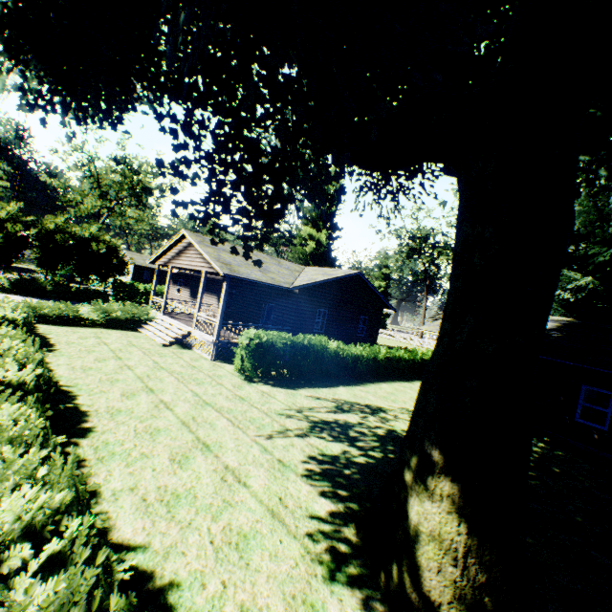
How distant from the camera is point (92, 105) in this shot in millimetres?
5680

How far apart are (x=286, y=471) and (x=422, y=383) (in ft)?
13.7

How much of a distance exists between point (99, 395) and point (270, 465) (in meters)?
5.78

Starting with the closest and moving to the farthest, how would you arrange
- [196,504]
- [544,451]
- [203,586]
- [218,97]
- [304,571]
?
[203,586] → [304,571] → [196,504] → [218,97] → [544,451]

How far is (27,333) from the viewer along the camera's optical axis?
12367 mm

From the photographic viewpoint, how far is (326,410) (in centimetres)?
1166

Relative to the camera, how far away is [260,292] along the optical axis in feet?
71.3

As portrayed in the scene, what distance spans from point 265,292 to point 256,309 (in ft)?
4.76

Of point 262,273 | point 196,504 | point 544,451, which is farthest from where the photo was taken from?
point 262,273

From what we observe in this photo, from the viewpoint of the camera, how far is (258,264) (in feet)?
22.1

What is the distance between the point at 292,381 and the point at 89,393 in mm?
8190

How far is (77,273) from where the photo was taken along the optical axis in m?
28.3

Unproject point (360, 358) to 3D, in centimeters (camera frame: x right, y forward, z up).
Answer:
(320, 1812, -309)

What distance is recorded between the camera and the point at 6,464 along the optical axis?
362cm

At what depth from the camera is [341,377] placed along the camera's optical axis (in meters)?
17.6

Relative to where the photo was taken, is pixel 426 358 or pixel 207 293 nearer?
pixel 426 358

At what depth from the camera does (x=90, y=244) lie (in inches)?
1118

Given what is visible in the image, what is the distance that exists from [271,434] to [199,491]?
3.13 meters

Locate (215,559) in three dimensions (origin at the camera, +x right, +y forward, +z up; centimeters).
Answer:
(-133, 449, -372)

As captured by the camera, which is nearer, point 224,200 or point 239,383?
point 224,200

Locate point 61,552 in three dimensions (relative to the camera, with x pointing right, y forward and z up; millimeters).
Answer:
(-2388, 2990, -2406)

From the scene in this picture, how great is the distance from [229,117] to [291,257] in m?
29.3
